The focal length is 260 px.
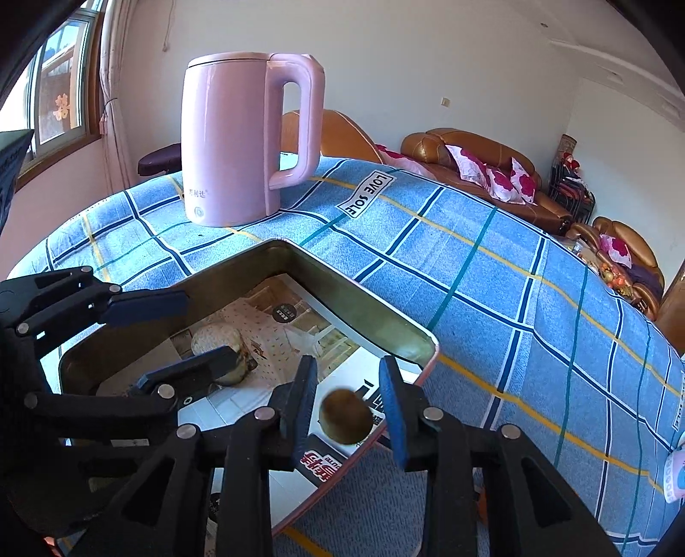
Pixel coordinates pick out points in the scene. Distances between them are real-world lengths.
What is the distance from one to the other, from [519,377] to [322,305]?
176mm

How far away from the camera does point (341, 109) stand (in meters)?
1.792

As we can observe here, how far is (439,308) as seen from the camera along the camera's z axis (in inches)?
9.03

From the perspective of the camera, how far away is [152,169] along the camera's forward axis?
1.173m

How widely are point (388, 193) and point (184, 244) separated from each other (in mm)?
257

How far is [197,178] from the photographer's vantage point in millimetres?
256

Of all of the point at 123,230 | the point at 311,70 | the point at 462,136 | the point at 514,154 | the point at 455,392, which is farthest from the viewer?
the point at 514,154

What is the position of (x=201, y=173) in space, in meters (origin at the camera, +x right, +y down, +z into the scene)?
(-0.169, -0.143, 0.252)

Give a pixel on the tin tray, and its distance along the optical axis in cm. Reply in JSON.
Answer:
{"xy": [364, 318], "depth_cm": 18.2}

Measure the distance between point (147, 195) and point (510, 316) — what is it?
0.500 meters

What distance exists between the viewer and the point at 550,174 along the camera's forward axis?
2790 mm

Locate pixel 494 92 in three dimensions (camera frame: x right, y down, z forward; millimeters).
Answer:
(1640, -2227, 1885)

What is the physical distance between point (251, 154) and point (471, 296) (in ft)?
0.930

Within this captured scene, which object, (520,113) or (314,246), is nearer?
(314,246)

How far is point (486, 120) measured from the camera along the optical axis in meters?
2.124

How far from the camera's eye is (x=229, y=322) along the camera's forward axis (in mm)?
189

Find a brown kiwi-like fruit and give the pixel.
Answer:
(344, 417)

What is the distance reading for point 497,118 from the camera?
211.8 centimetres

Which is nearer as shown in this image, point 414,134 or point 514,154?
point 414,134
